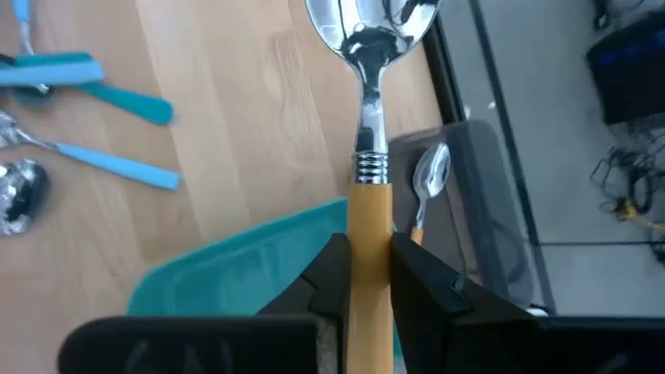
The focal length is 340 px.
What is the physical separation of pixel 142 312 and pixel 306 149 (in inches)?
7.77

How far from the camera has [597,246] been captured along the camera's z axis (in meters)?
1.873

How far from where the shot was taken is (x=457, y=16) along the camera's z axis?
160.3cm

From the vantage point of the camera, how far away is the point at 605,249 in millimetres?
1893

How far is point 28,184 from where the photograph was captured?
0.776ft

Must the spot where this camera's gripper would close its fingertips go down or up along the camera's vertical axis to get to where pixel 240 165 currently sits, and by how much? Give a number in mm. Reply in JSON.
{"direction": "up", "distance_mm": 41}

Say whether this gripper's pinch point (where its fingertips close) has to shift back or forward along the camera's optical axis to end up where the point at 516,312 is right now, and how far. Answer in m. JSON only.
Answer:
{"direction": "back", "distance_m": 0.050}

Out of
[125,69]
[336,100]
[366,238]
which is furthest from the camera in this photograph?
[336,100]

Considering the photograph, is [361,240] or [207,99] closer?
[361,240]

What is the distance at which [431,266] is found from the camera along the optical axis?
0.263ft

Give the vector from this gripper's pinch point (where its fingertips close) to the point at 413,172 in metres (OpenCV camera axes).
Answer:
(0.080, -0.038, 0.276)

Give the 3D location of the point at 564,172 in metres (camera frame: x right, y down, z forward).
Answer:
(1.250, -0.093, 1.812)

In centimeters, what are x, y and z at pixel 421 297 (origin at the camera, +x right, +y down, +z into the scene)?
(1.9, 2.3, 7.1)

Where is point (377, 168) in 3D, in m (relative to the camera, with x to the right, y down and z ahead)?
(0.013, -0.006, 0.101)

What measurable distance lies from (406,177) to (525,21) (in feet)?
6.289

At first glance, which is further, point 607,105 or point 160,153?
point 607,105

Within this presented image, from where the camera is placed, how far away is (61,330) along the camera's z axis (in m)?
0.254

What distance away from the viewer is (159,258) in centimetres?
28.4

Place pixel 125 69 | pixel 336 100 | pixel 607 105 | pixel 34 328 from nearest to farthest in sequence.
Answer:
pixel 34 328 < pixel 125 69 < pixel 336 100 < pixel 607 105

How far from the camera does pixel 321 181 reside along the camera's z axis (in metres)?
0.346

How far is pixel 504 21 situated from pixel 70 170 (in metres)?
2.021

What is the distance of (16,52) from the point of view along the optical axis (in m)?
0.256

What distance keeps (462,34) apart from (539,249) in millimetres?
1130

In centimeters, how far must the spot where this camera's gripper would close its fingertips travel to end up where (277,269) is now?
22.6

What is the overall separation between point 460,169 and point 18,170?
40.7 cm

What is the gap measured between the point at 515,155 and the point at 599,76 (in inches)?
33.38
